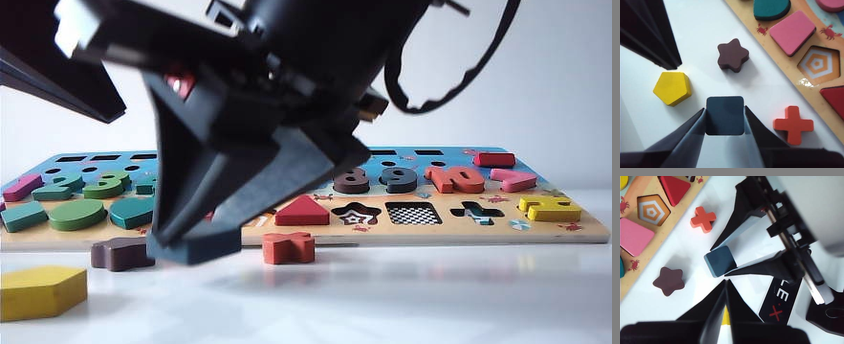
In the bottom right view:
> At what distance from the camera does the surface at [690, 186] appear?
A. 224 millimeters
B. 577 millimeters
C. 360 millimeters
A.
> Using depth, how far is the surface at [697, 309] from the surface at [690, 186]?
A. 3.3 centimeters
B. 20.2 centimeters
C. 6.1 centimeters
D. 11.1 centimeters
B.
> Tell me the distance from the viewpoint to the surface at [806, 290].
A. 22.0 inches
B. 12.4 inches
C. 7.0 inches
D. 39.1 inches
B.
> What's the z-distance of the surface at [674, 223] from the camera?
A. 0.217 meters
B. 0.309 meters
A.
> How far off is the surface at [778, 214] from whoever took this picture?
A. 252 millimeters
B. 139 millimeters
B.
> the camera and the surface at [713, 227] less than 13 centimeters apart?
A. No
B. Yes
A.
